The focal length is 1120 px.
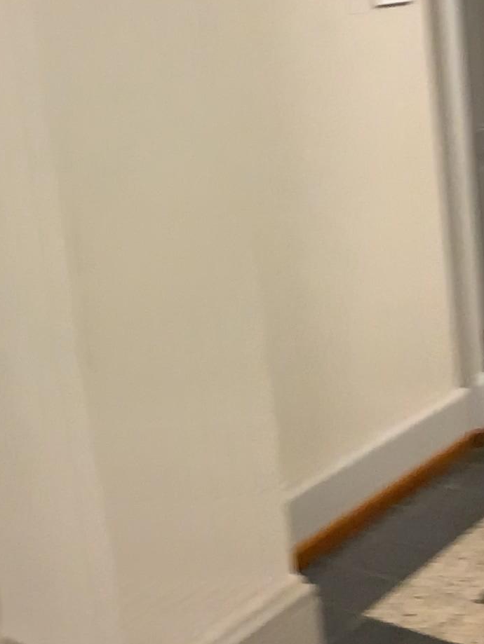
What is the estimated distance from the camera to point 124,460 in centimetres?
213

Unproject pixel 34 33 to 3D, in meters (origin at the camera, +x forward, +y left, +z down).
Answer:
(1.93, 0.37, -0.51)

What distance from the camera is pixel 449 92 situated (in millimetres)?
3649

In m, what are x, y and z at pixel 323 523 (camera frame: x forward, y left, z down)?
(3.27, -0.23, 0.57)

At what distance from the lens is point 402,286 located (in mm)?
3538

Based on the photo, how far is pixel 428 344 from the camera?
3696 millimetres

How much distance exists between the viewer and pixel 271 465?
2480mm

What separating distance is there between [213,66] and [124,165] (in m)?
0.32

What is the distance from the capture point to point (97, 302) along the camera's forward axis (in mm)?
2029

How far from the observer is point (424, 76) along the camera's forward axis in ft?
11.7

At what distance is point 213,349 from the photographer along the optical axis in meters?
2.27

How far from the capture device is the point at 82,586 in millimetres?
2271

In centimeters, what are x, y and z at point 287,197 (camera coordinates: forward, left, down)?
(281, -11, -31)
